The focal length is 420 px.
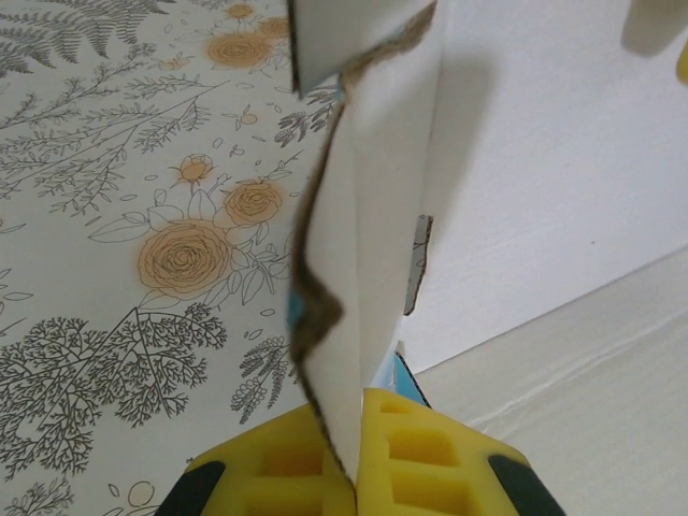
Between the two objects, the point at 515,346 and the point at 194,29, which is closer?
the point at 515,346

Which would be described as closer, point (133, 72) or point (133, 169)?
point (133, 169)

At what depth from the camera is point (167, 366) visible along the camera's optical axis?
5.99 inches

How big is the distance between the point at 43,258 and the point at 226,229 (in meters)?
0.08

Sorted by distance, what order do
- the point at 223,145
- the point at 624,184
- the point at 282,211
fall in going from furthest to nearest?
the point at 223,145 → the point at 282,211 → the point at 624,184

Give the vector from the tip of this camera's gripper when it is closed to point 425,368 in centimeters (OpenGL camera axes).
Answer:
(2.7, -0.7, -6.3)

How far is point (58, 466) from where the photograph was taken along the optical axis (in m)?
0.13

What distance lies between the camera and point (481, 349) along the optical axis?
162 millimetres

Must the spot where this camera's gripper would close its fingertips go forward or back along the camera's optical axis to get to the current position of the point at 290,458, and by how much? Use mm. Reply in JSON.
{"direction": "back", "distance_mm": 21}

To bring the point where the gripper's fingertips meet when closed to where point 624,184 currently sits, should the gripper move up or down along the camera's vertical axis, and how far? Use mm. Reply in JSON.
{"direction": "up", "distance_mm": 58}

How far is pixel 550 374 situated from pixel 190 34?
30.4 centimetres

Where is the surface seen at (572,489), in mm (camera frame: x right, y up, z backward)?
(74, -76, -136)

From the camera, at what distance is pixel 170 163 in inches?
8.39

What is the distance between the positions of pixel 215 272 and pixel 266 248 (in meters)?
0.02

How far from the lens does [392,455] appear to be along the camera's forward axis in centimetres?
7.2

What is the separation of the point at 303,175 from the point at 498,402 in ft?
0.45

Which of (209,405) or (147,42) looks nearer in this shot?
(209,405)

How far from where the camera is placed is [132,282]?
17.2cm

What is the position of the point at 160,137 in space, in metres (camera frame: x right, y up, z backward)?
(-0.101, 0.066, -0.225)

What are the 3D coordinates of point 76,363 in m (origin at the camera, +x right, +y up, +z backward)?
(-0.098, -0.038, -0.151)

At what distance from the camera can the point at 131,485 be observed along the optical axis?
129 mm

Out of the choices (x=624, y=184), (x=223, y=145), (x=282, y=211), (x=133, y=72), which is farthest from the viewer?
(x=133, y=72)

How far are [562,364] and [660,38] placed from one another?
11.4cm

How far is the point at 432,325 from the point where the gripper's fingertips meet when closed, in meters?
0.06

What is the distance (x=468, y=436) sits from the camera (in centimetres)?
6.9

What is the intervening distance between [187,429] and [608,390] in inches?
6.03

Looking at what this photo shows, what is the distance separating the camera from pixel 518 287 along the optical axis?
14.9 centimetres
